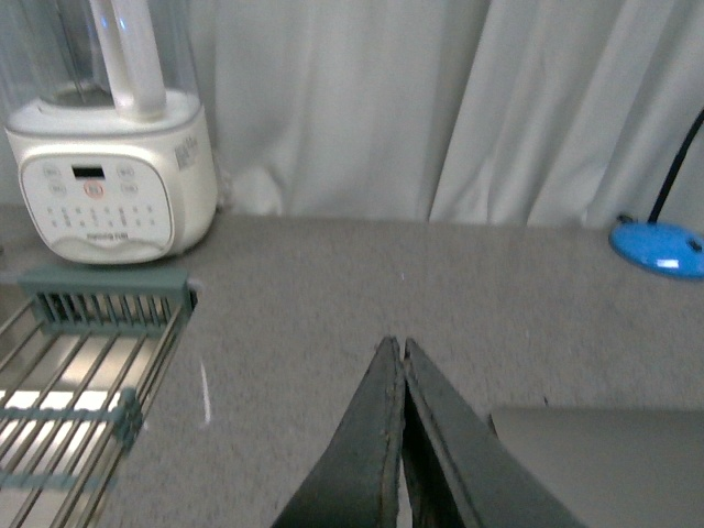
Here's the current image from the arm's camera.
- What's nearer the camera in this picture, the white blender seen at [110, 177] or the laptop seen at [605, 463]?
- the laptop
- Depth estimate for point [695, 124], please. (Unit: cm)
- roughly 56.8 cm
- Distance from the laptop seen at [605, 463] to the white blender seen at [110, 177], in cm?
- roughly 54.0 cm
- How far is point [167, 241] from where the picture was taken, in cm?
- roughly 51.9 cm
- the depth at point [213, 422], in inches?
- roughly 14.5 in
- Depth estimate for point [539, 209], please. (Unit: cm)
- roughly 68.3 cm
